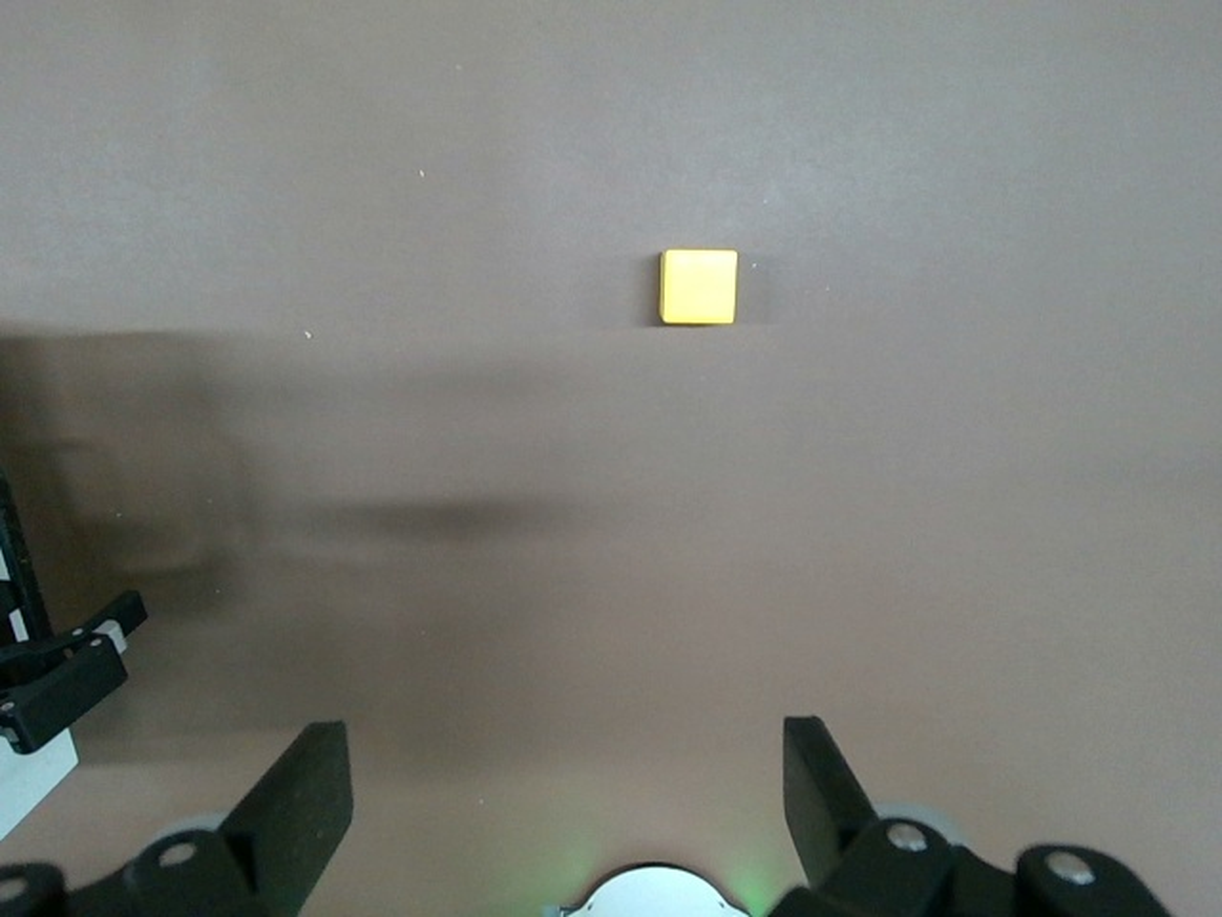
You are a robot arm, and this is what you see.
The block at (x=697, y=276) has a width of 2.0 inches.
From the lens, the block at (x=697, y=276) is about 20.3 inches away.
